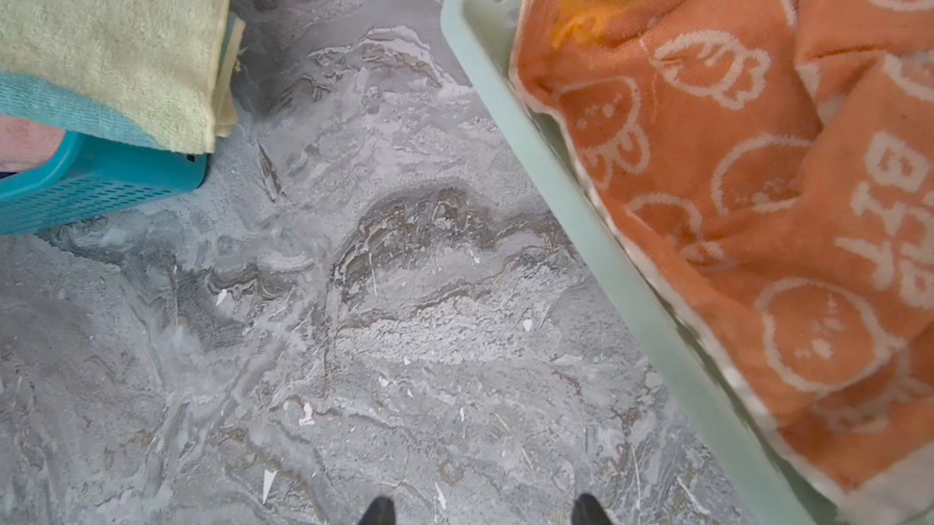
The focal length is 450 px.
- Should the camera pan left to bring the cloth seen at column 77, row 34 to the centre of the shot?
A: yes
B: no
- A
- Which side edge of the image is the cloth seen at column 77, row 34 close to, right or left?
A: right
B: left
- B
